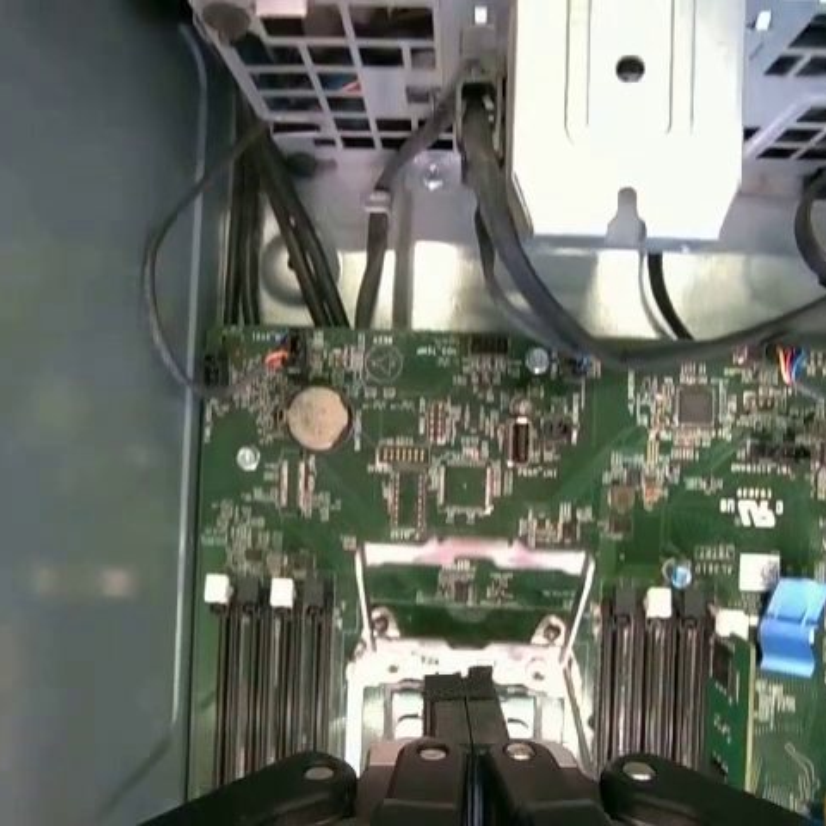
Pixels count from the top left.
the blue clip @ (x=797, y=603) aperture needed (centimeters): 1.7
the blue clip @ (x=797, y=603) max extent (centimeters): 3.1
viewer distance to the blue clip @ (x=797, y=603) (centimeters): 21.3
